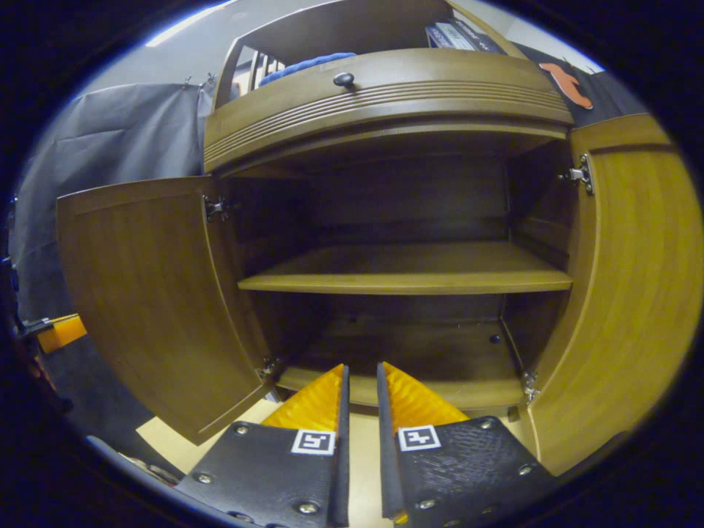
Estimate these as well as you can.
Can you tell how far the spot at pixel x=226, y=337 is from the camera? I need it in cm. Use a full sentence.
Along the camera's viewing axis, the spot at pixel x=226, y=337 is 35.8 centimetres out.
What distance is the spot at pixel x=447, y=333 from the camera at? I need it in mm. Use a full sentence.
In this image, the depth of the spot at pixel x=447, y=333 is roughly 580 millimetres.
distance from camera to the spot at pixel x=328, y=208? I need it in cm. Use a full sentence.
The spot at pixel x=328, y=208 has a depth from the camera of 58.2 centimetres.
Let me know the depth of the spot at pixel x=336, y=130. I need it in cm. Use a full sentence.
Looking through the camera, the spot at pixel x=336, y=130 is about 24.1 centimetres away.
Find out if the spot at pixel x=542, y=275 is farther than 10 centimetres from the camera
yes
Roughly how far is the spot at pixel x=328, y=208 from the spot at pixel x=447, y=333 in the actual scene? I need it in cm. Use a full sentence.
The vector from the spot at pixel x=328, y=208 to the spot at pixel x=447, y=333 has a length of 49.3 centimetres.
